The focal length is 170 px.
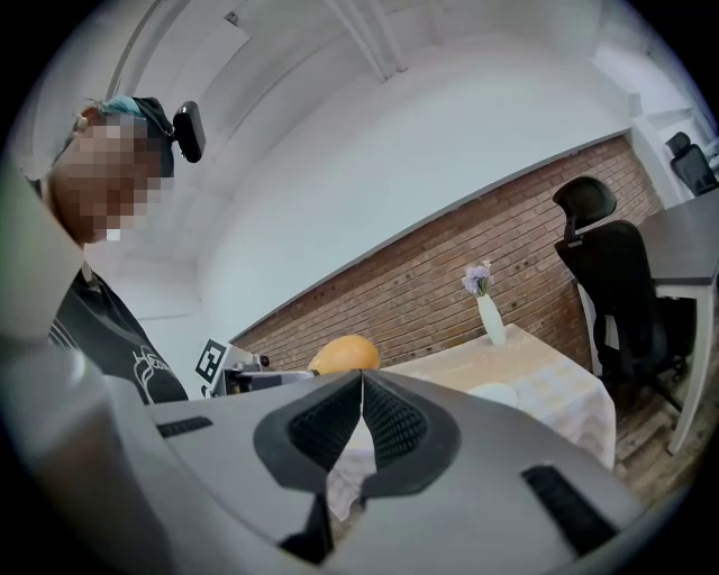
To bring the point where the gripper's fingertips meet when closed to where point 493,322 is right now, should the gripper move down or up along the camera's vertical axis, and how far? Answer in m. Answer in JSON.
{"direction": "down", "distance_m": 0.089}

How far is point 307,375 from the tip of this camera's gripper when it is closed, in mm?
88

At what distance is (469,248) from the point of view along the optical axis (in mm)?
880

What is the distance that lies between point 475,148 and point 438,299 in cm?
93.4

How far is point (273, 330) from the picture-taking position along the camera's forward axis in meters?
1.625

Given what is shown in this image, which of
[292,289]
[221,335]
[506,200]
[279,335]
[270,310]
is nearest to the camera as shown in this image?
[506,200]

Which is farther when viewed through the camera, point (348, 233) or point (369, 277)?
point (369, 277)

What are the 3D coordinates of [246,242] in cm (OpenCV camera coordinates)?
(-124.6, -49.1, 160.8)

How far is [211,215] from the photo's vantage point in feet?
6.217

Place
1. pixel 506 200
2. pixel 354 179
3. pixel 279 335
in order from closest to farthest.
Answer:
pixel 506 200, pixel 354 179, pixel 279 335

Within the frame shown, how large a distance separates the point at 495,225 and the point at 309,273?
1257mm

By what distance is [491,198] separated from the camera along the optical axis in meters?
0.802

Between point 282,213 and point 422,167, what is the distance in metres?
1.164

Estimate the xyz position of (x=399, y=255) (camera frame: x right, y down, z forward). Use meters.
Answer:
(0.242, -0.203, 1.062)

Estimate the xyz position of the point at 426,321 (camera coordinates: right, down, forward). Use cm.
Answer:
(39.7, 21.2, 99.3)

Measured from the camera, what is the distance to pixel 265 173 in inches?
58.87

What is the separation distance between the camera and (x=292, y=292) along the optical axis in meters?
1.294

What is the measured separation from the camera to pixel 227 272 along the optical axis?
182.6 centimetres

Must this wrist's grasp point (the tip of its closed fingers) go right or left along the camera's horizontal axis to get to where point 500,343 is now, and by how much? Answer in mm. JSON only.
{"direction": "right", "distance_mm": 565}

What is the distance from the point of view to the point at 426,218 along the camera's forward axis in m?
0.877

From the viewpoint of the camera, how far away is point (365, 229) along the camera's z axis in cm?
101.5

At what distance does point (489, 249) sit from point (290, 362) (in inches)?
73.19

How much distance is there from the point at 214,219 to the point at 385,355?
2.950 metres

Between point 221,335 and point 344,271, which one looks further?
point 221,335

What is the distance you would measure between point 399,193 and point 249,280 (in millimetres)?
1602

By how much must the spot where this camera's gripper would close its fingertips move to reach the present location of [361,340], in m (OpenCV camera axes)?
(0.007, 0.013, 0.096)

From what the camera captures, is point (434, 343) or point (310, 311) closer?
point (434, 343)
